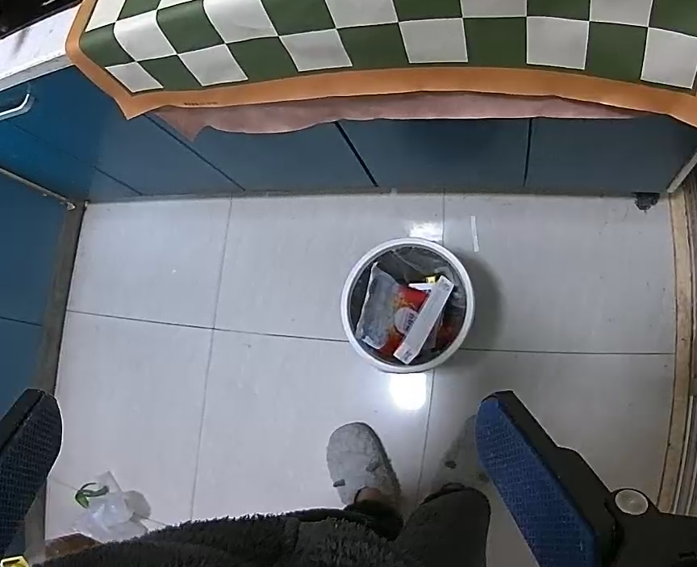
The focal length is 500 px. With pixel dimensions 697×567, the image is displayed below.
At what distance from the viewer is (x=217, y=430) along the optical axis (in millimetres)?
1253

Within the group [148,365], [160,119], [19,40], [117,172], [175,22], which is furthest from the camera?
[148,365]

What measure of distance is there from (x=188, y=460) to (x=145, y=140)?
85.1 centimetres

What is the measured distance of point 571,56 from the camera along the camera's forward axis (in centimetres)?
51.2

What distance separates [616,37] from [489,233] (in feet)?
2.361

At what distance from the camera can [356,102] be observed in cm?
67.6

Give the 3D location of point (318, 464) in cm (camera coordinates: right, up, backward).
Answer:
(-6.4, -44.4, -116.9)

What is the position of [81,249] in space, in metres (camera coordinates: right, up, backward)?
(-0.894, 0.106, -1.502)

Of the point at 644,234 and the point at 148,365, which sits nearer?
the point at 644,234

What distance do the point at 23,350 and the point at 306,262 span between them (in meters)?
0.924

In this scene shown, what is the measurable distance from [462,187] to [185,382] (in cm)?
89.6

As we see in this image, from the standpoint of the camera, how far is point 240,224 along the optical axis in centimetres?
134.9

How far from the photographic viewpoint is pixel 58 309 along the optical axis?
1.437 metres

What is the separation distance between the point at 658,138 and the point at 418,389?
2.461 feet

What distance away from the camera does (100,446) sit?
1.342 metres

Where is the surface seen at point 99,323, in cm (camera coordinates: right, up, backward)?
(-77.6, -13.5, -142.3)

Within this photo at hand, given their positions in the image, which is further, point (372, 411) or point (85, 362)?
point (85, 362)

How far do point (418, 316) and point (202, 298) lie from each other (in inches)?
26.01

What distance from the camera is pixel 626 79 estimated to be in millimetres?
513

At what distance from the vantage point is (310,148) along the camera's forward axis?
938 mm

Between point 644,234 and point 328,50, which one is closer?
point 328,50

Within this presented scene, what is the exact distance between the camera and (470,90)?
59.9 cm

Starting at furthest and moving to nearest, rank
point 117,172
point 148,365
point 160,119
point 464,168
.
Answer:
point 148,365 → point 117,172 → point 464,168 → point 160,119
